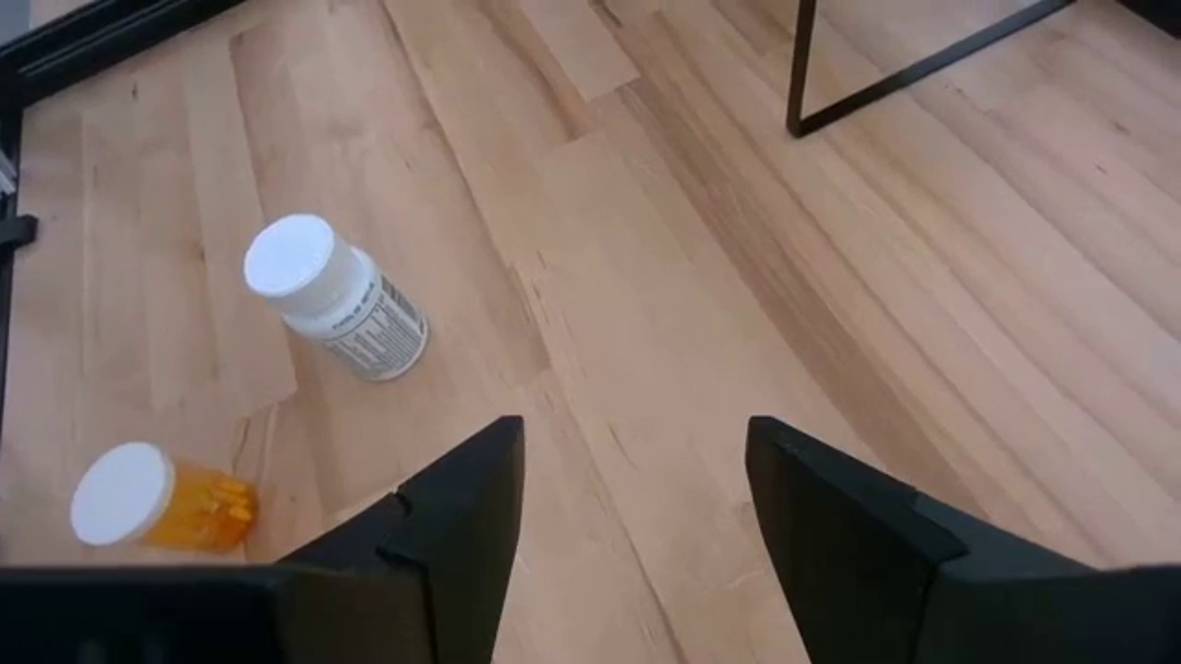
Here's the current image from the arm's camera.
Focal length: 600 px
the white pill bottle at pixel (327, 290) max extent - 0.099 m.
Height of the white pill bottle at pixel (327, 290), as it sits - 0.095 m.
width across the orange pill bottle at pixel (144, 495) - 0.043 m.
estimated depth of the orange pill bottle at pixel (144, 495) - 0.259 m.
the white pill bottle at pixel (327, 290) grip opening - 0.047 m.
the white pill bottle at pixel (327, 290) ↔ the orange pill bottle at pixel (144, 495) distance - 0.118 m.
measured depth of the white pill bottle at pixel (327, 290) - 0.266 m.
